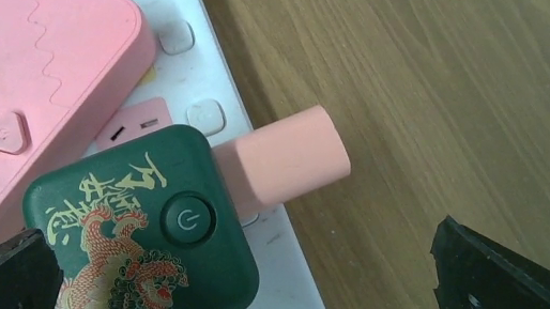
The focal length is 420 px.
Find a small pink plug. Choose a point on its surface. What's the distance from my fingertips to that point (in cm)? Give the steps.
Where the fingertips would meet: pixel (245, 251), depth ≈ 9.6 cm
Small pink plug: pixel (287, 157), depth ≈ 13.8 cm
Forward = object depth - fingertip depth = 13.8 - 9.6 = 4.2 cm
Right of the fingertips ≈ 1.4 cm
Down from the fingertips ≈ -1.6 cm
Straight-line distance = √(forward² + right² + down²) = √(4.2² + 1.4² + (-1.6)²) = 4.7 cm
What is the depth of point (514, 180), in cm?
21.7
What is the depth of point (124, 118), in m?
0.18
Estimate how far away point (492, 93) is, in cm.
23.1
